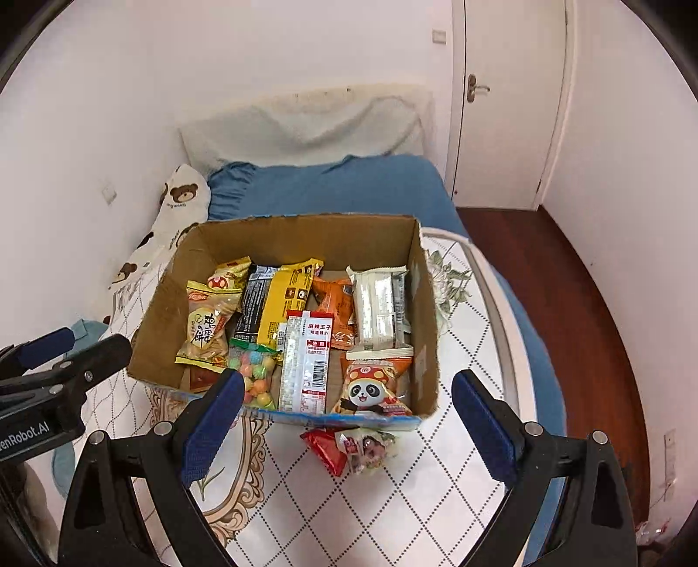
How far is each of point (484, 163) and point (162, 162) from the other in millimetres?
2023

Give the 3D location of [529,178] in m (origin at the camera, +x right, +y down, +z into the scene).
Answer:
(1.364, -0.873, 1.527)

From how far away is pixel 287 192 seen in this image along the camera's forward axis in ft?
4.054

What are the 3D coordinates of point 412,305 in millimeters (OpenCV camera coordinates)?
(84, 13, 341)

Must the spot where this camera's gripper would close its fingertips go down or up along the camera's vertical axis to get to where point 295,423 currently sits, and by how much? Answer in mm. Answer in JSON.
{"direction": "down", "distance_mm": 103}

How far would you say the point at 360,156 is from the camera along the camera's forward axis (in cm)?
140.2

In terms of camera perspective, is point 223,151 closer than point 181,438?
No

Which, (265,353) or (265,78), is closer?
(265,353)

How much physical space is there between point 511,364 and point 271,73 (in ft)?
5.304

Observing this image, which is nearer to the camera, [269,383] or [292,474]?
[292,474]

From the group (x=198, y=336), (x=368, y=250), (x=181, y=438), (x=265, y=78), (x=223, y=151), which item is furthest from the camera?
(x=223, y=151)

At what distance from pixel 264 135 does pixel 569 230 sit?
214.4 centimetres

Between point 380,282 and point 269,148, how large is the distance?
1423mm

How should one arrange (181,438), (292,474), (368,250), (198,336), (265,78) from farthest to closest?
(265,78) > (368,250) > (198,336) > (292,474) > (181,438)

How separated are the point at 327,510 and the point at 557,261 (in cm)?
196.0

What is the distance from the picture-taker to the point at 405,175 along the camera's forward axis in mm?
1238

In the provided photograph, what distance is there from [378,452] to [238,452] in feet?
0.567

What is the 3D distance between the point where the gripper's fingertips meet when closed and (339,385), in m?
0.193

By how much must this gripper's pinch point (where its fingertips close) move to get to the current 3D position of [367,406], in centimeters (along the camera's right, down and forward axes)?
(1.9, 7.5, 12.4)

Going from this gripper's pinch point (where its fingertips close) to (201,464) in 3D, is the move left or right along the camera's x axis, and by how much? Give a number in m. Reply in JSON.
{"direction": "left", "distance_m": 0.047}

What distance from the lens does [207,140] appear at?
1277 mm

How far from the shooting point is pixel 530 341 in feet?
1.014

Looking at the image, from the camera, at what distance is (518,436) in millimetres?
61

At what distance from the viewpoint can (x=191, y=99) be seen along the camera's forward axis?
42.10 inches

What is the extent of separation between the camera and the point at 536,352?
297 mm

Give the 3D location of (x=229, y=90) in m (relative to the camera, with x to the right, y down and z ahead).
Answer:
(-0.664, -1.157, 1.084)

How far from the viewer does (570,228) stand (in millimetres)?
1398
